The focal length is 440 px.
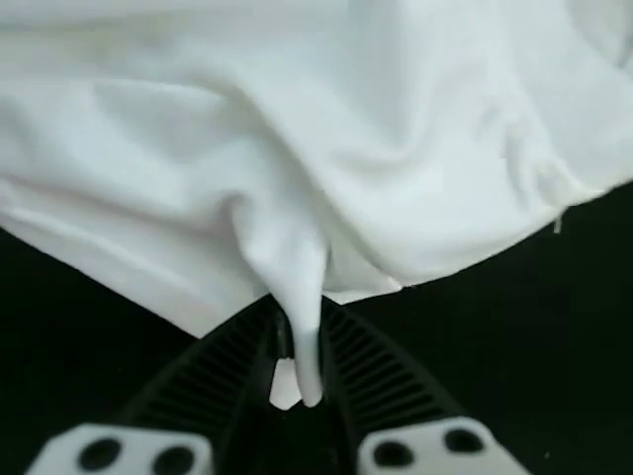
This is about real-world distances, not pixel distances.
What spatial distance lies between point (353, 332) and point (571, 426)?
0.109 m

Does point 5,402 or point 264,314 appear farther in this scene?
point 5,402

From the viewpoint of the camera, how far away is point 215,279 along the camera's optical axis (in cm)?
13.6

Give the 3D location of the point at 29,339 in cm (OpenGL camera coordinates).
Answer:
(-10.1, -3.5, -15.1)

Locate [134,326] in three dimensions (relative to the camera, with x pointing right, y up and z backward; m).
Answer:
(-0.064, -0.029, -0.147)

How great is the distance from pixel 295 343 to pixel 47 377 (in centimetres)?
9.7

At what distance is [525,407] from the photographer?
0.532ft

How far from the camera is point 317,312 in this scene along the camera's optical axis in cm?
12.5

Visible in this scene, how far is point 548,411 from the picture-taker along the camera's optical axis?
0.534 ft

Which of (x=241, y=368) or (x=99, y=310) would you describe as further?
(x=99, y=310)

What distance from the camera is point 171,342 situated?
0.482 ft

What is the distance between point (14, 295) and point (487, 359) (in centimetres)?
15.7

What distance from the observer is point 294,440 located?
0.563 ft

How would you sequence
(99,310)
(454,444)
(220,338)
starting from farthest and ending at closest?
(99,310)
(220,338)
(454,444)

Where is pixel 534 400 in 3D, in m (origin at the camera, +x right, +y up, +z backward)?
(0.074, -0.058, -0.161)

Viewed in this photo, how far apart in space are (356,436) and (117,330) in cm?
10.0

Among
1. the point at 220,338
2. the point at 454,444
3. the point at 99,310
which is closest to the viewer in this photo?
the point at 454,444

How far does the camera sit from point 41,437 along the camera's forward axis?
0.564ft

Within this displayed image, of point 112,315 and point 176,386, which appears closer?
point 176,386

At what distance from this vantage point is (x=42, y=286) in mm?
141

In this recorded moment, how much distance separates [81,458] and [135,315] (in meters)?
0.077

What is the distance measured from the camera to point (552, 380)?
0.157 metres

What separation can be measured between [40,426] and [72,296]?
65 mm
